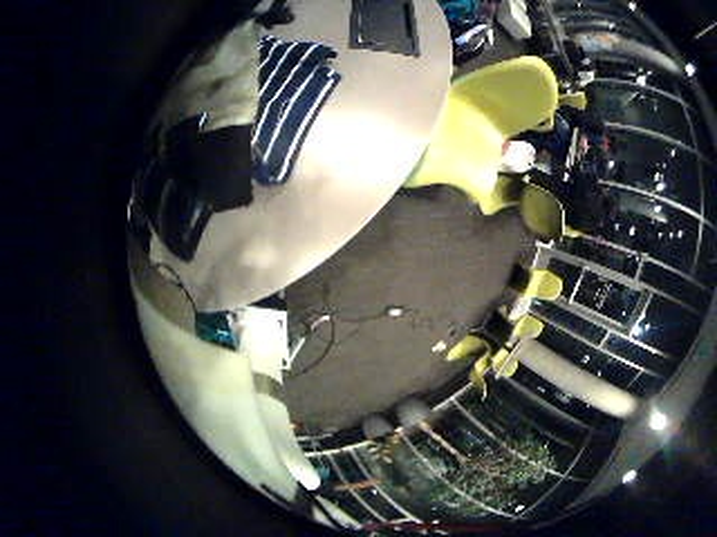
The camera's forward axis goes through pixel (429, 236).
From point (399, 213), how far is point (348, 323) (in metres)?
0.908

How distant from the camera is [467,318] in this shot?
2.109 meters

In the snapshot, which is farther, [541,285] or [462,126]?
[541,285]

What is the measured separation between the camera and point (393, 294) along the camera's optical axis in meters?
1.279

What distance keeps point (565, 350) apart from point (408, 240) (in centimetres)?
634.1

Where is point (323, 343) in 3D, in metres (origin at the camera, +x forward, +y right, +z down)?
(1.010, -0.812, 0.819)

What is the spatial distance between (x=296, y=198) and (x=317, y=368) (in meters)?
1.624

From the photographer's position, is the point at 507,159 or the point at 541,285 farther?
the point at 541,285

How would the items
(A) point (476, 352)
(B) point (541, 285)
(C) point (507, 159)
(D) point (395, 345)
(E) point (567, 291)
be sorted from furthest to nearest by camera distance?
(E) point (567, 291) → (B) point (541, 285) → (A) point (476, 352) → (D) point (395, 345) → (C) point (507, 159)

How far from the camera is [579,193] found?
95.3 cm

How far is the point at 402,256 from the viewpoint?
123.3 cm

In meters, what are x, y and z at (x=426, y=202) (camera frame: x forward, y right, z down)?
(1.234, -0.025, -0.253)

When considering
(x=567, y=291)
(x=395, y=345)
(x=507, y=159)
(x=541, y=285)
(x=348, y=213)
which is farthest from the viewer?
(x=567, y=291)

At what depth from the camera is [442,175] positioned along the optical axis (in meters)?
0.703

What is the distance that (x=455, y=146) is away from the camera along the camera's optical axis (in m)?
0.670

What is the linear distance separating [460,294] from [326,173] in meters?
1.848

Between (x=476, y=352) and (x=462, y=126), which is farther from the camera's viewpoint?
(x=476, y=352)

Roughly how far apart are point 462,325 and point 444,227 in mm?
1496

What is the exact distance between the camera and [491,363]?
2.504 m

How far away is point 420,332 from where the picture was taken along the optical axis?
63.36 inches

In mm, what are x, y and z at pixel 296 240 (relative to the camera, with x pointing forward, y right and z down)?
(202, -191, 6)

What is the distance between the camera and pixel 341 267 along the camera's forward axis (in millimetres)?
982

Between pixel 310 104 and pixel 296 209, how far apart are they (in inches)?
5.76
